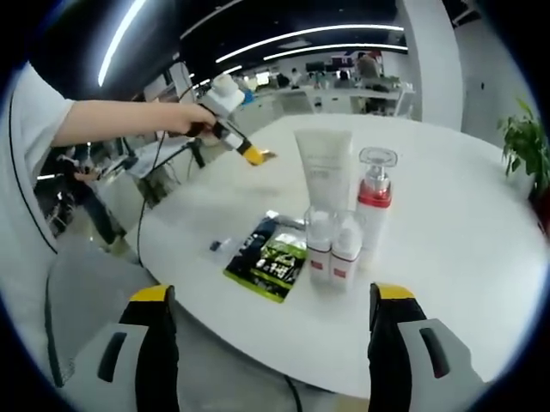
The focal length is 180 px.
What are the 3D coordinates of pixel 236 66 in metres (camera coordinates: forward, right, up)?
(3.980, -1.002, 4.012)

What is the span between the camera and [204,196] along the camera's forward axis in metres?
0.52

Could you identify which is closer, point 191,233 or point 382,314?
point 382,314

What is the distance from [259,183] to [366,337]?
0.43 metres

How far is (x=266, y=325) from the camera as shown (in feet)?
0.67

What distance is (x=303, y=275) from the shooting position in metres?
0.25

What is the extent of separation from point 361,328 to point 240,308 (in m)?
0.17

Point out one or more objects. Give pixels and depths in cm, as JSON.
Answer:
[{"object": "dark sachet", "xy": [267, 256], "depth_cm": 29.1}, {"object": "white tube", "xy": [325, 172], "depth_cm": 18.3}, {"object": "red collar", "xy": [375, 197], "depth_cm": 15.9}]

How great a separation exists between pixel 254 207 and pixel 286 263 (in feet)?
0.58

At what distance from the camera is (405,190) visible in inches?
13.14

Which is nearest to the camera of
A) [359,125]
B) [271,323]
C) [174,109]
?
[271,323]

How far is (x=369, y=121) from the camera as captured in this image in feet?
2.55

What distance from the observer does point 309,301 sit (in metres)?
0.22

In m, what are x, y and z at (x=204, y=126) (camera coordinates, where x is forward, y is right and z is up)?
(0.330, -0.139, 0.166)

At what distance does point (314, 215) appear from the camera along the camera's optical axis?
173 mm

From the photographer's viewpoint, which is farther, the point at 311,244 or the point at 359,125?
the point at 359,125

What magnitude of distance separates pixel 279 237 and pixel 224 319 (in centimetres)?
16.8

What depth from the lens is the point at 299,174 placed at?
0.48 m
